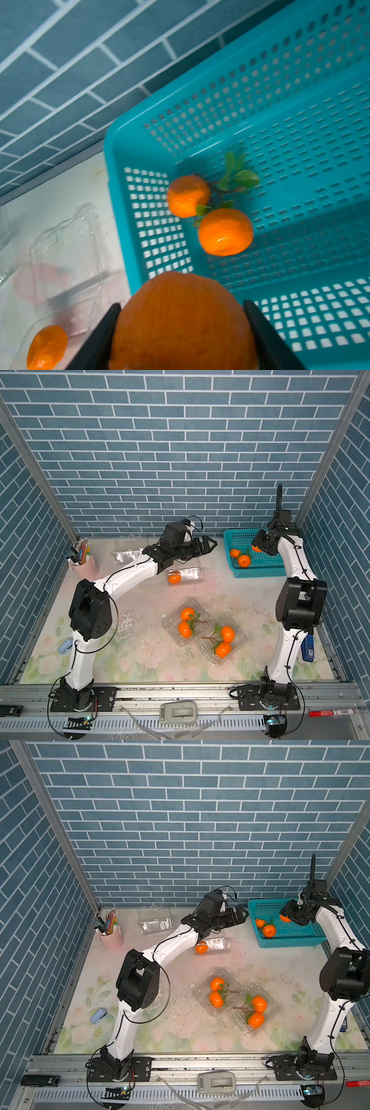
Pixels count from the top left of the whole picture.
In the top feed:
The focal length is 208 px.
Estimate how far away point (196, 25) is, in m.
0.242
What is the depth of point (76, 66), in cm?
26.8
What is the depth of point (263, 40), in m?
0.198
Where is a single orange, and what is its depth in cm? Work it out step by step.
Position in the image: (183, 320)
Opposite edges: (118, 320), (248, 320)
Span in the image = 248 - 118 = 130 px
True span ≈ 4.5 cm
Depth = focal length · true span / span in the image = 208 · 4.5 / 130 = 7.2 cm
